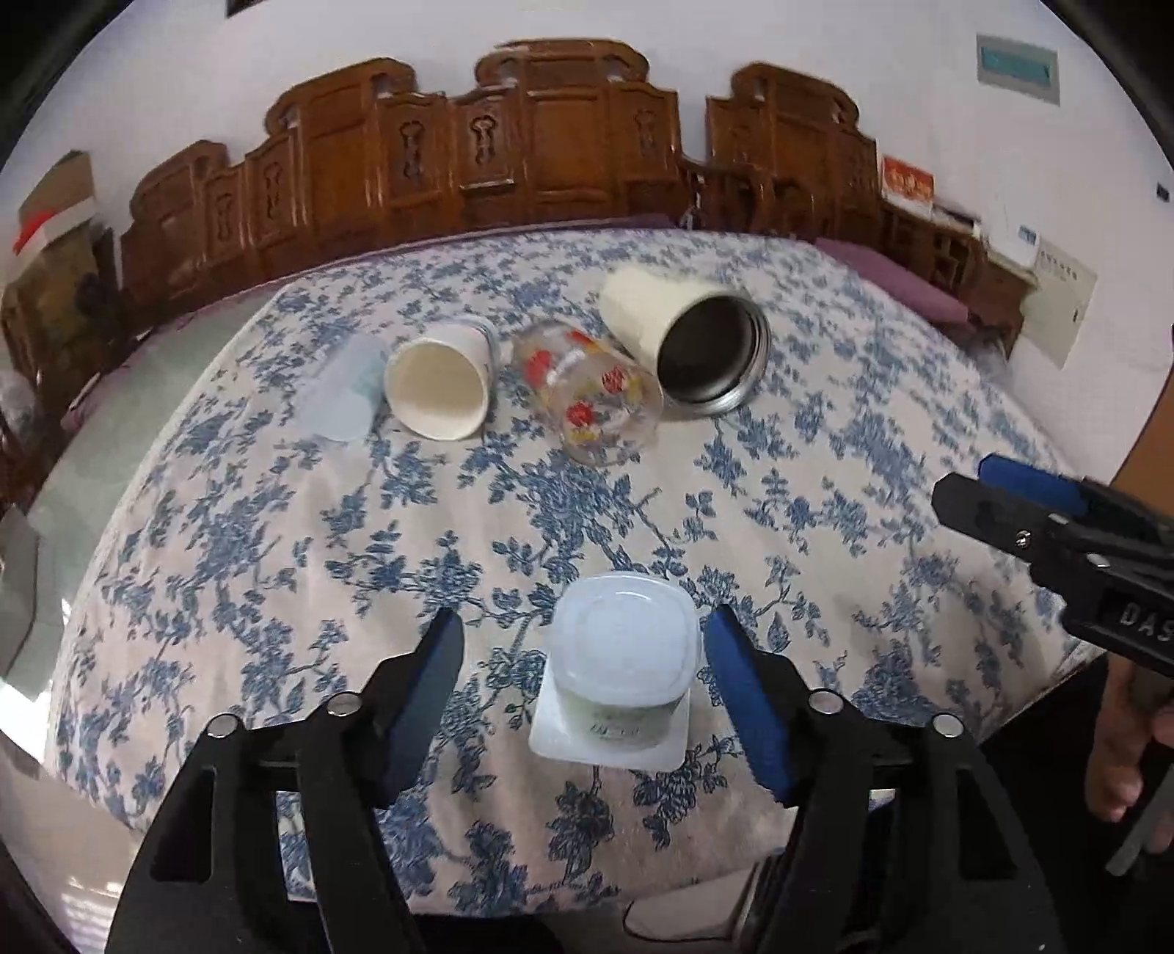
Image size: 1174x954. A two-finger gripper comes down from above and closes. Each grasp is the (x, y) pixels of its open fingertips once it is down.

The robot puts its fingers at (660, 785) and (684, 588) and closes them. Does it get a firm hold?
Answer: Yes

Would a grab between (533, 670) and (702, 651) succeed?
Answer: Yes

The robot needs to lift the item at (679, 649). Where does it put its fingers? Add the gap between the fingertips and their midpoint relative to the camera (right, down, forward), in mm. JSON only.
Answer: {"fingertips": [[527, 660], [715, 675]], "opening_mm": 68, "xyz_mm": [12, 60, 153]}

